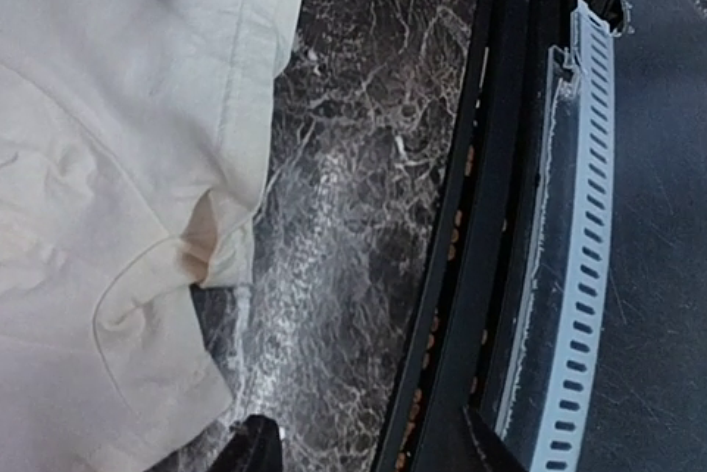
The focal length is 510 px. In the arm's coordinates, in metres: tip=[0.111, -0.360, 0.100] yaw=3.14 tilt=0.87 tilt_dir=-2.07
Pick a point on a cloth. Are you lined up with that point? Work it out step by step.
Cloth: at (91, 53)
Spot straight below the gripper: (242, 387)
Error right in the image ≈ -0.066 m
Error up in the image ≈ 0.119 m
Image right, in the arm's axes = (cos(yaw), sin(yaw)) = (cos(3.14), sin(3.14)) = (-1.000, 0.002)
Image up, in the arm's axes = (-sin(yaw), cos(yaw)) = (-0.002, -1.000)
Move = error right × image right + error up × image up = -0.066 × (-1.000, 0.002) + 0.119 × (-0.002, -1.000) = (0.066, -0.119) m
Target = tip + move = (0.111, -0.360) + (0.066, -0.119) = (0.177, -0.479) m
Distance to move = √(0.066² + (-0.119)²) = 0.136 m
Lined up (within 0.02 m)? 0.136 ≥ 0.02, so no
